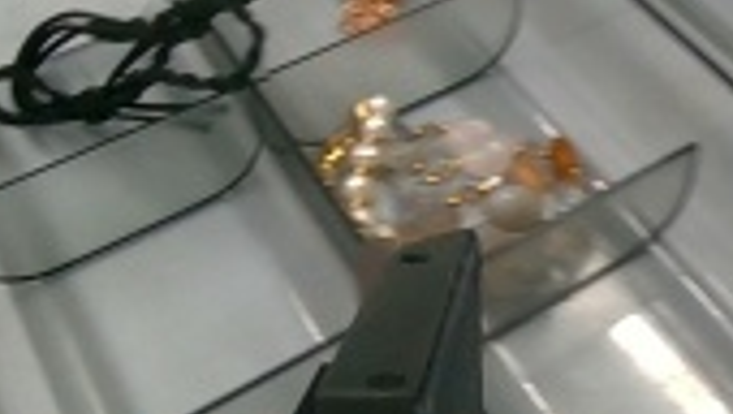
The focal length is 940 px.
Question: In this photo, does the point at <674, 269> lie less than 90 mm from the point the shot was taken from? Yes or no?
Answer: no

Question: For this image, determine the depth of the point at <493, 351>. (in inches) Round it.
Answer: 7 in

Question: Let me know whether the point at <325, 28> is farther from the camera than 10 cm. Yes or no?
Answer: yes

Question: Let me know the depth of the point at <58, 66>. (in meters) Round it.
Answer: 0.23 m

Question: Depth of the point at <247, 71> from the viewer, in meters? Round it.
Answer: 0.18 m

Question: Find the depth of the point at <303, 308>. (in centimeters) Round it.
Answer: 18 cm

